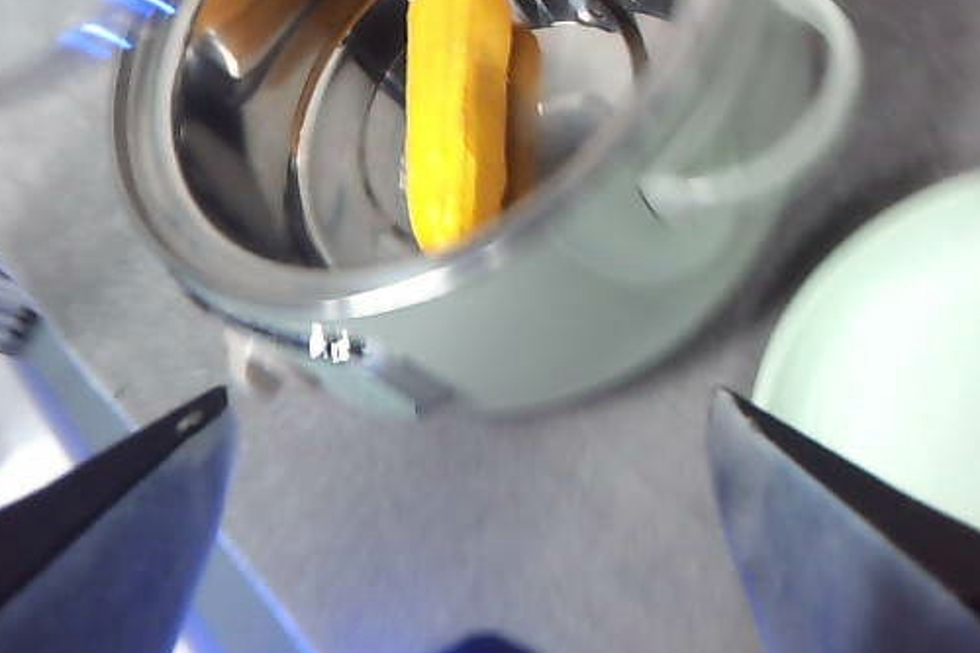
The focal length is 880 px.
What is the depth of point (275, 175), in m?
0.38
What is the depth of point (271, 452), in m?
0.41
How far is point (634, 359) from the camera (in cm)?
31.0
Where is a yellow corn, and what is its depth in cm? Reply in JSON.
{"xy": [459, 102], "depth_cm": 32.7}
